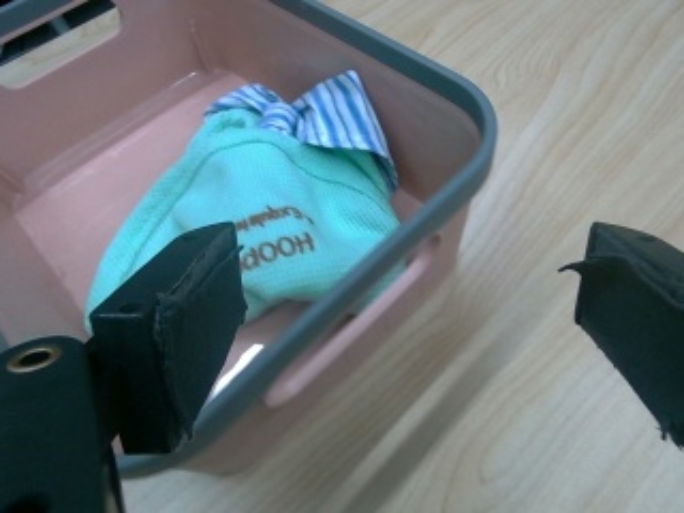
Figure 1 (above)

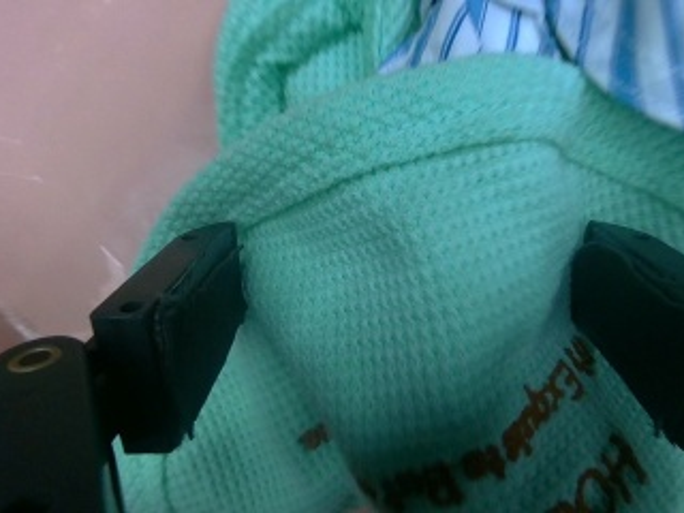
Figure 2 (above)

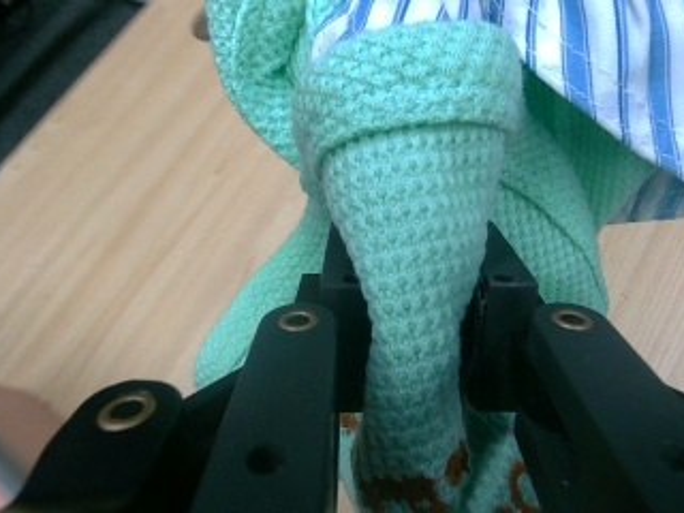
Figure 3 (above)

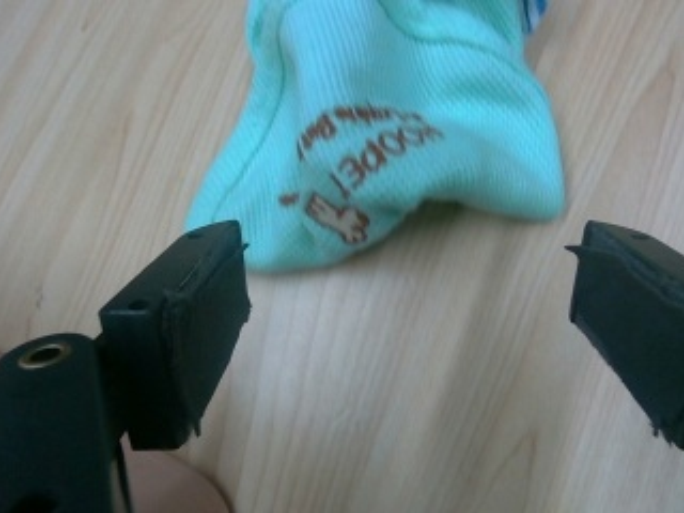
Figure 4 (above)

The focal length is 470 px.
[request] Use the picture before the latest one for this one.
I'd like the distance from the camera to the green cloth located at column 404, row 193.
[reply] 73 mm
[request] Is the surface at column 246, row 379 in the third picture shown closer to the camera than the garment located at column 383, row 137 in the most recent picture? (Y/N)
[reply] Y
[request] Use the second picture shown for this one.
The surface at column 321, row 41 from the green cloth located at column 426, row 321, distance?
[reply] 60 mm
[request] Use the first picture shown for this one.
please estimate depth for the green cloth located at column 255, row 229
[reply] 208 mm
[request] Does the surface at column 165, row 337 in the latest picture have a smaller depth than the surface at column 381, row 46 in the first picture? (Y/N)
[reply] Y
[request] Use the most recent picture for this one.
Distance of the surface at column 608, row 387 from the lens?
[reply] 148 mm
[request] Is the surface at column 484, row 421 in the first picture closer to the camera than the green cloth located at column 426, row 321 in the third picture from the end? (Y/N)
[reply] N
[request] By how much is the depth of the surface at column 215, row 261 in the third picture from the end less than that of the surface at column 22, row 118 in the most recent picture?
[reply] 190 mm
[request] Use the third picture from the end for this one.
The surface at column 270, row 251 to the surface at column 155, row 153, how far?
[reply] 62 mm
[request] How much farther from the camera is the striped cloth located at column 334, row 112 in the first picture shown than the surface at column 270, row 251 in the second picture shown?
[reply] 152 mm
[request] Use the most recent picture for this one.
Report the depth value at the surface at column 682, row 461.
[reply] 136 mm
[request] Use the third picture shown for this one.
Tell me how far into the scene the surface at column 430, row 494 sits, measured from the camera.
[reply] 77 mm
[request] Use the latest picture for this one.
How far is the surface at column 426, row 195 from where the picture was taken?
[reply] 139 mm
